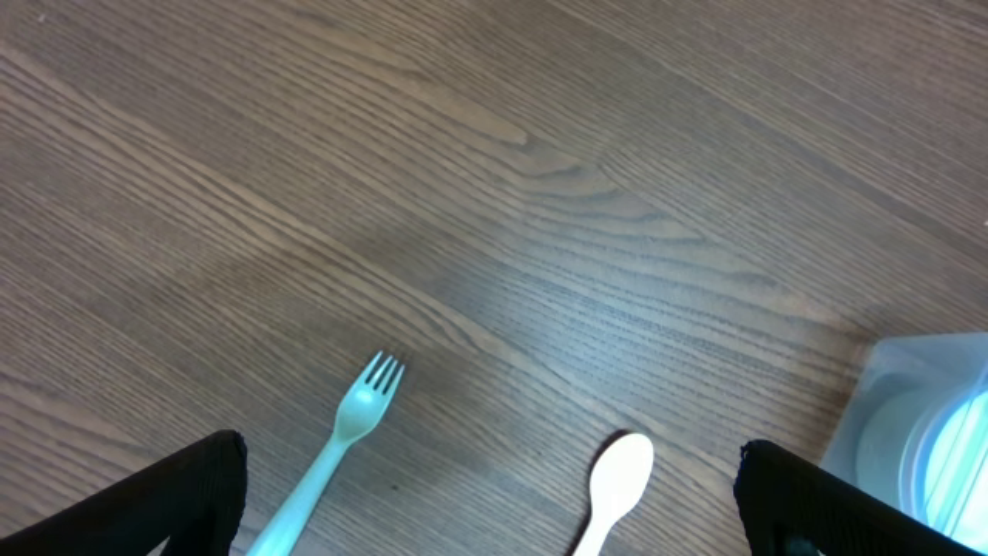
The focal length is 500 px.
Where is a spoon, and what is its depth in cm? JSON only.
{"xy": [622, 468], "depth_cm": 30.5}
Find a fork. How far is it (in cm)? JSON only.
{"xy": [365, 402], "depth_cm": 29.7}
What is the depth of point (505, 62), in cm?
33.0
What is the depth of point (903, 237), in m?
0.334
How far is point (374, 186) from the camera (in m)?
0.317
